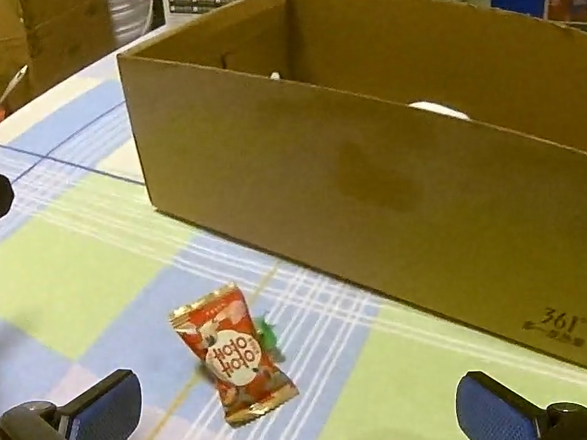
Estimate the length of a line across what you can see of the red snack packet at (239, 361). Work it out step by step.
Actual size ~ 6.9 cm
Opposite edges: (202, 297), (268, 412)
Apparent size = sqrt((268 - 202)**2 + (412 - 297)**2) = 133 px
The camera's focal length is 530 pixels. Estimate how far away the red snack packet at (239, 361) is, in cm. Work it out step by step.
Distance = focal length * actual size / apparent size = 530 * 6.9 / 133 = 27.5 cm
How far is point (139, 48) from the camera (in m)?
0.33
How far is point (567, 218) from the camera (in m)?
0.22
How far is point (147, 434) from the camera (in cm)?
25.1
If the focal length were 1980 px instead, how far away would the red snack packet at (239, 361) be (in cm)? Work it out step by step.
Distance = focal length * actual size / apparent size = 1980 * 6.9 / 133 = 102.7 cm
